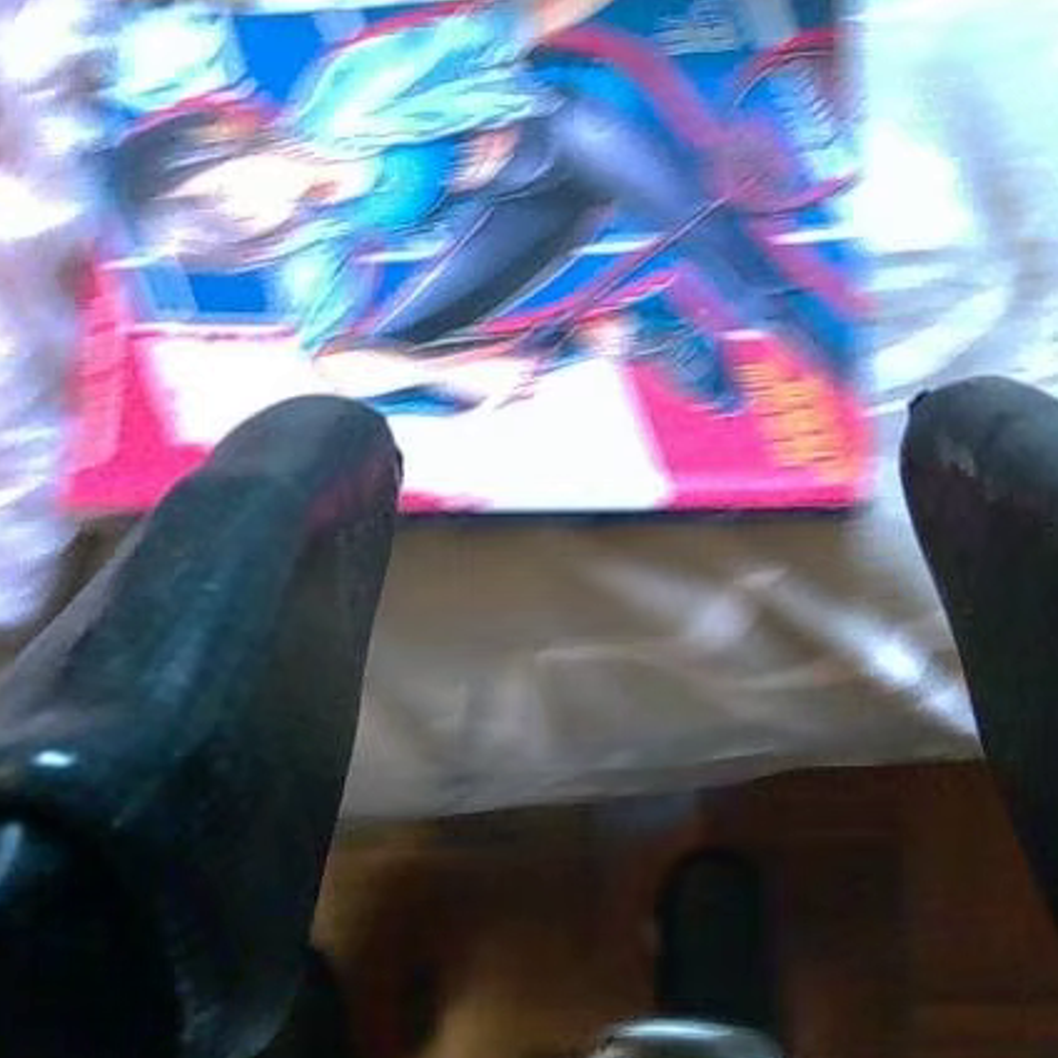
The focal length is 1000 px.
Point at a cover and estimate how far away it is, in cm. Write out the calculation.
Position in the image: (535, 223)
Edge pixels: (100, 246), (848, 236)
Span in pixels = √((848 - 100)² + (246 - 236)²) = 748 px
True span ≈ 20.2 cm
Depth = focal length × true span / span in pixels = 1000 × 20.2 / 748 = 27.0 cm
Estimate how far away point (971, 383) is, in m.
0.091
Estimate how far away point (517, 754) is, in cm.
29.9
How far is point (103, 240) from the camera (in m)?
0.270
